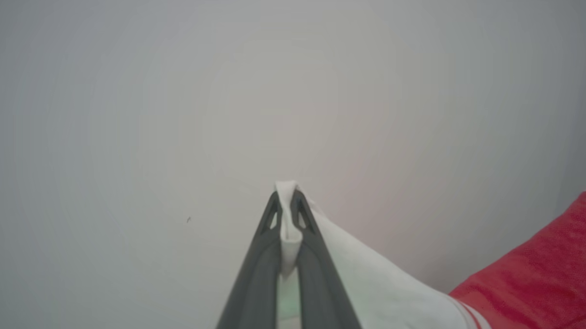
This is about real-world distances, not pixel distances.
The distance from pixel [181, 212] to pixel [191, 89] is 178 mm.
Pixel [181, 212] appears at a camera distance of 340 mm.
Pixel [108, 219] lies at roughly 326 mm from the camera.
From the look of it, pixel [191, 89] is 336 mm from the camera.
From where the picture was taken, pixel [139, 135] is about 321 mm away.
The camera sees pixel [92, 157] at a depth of 310 mm.
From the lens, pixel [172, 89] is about 329 mm away.
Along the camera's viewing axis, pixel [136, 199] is 326 mm out.
